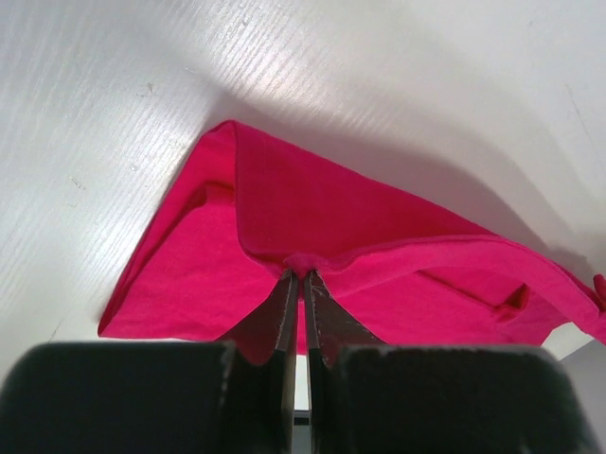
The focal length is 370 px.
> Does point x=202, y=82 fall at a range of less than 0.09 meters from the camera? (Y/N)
N
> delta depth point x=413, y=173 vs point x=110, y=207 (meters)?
0.058 meters
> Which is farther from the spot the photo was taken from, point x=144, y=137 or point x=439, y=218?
Point x=439, y=218
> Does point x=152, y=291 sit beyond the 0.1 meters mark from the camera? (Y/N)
Y
